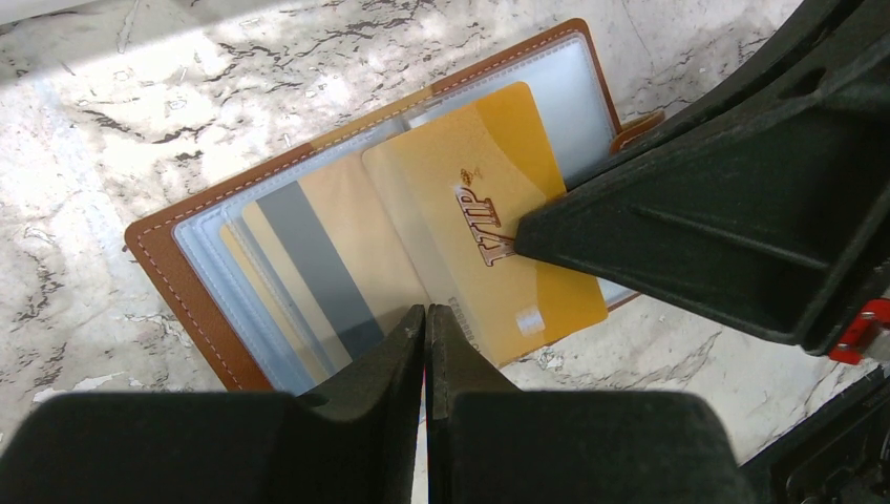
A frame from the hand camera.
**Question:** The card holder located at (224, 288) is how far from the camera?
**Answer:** 13.2 cm

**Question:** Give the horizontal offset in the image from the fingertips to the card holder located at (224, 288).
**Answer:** 5.8 cm left

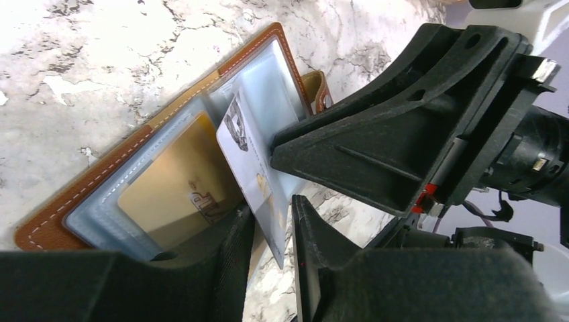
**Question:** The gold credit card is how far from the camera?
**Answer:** 13.4 cm

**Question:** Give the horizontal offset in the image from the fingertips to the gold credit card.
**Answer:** 4.0 cm left

